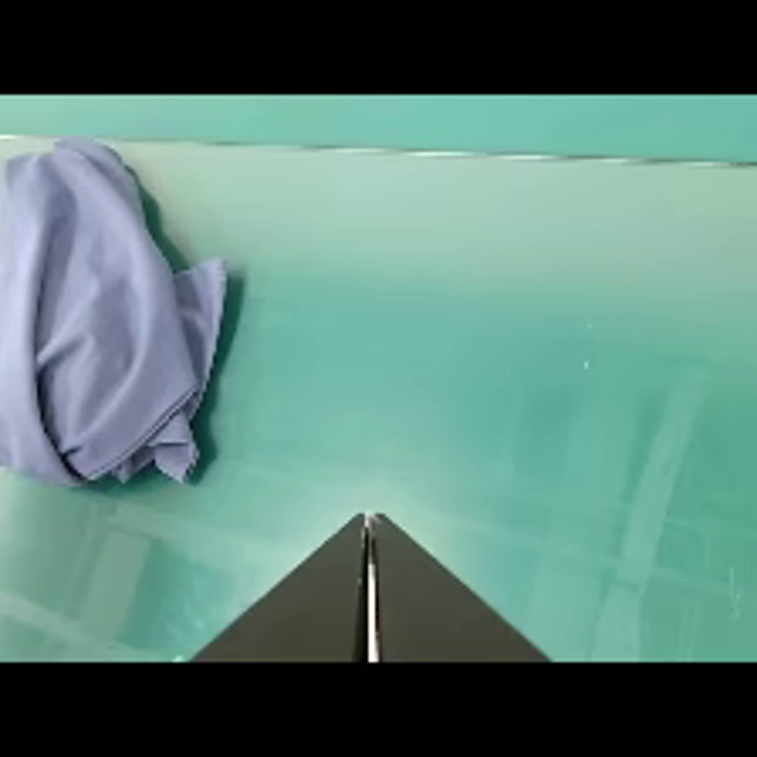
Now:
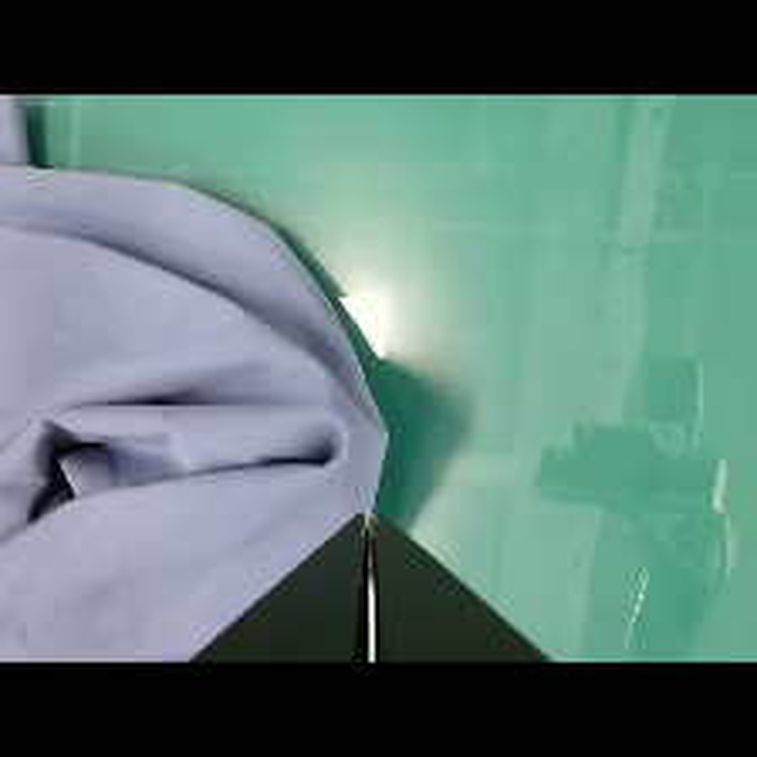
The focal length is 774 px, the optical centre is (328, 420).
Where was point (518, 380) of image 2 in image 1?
out of view
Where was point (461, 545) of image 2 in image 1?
out of view
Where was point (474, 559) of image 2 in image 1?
out of view
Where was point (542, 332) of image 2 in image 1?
out of view
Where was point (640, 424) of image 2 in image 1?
out of view
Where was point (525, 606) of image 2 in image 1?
out of view
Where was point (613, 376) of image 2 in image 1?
out of view
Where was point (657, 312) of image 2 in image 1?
out of view
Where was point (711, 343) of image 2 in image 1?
out of view
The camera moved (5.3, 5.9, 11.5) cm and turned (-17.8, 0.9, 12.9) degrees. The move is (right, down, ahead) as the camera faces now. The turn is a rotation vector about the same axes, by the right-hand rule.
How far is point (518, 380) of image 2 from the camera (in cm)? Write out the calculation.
Same point in image 1: out of view, so can't triangulate
Estimated depth: about 34.0 cm
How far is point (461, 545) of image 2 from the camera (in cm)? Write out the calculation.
Same point in image 1: out of view, so can't triangulate
Estimated depth: about 35.5 cm
